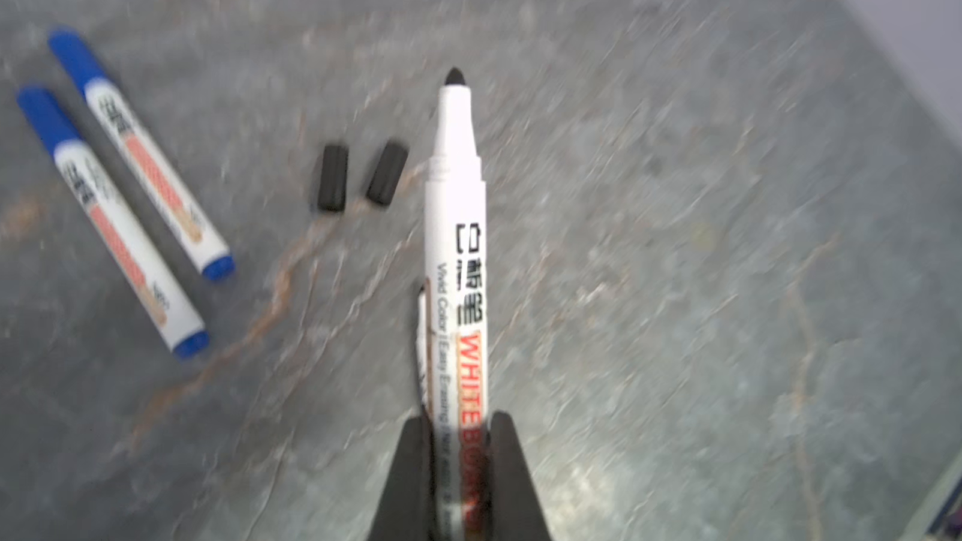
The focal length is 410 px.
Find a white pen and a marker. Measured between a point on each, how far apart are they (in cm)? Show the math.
White pen: at (455, 186), depth ≈ 8.5 cm
Marker: at (143, 266), depth ≈ 17.2 cm
Offset across the image ≈ 13.4 cm
Depth offset = 17.2 - 8.5 = 8.7 cm
Straight-line distance = √(offset across the image² + depth offset²) = √(13.4² + 8.7²) = 16.0 cm
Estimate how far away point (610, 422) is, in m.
0.212
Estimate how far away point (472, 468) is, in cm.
8.4
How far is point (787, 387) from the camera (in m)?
0.247
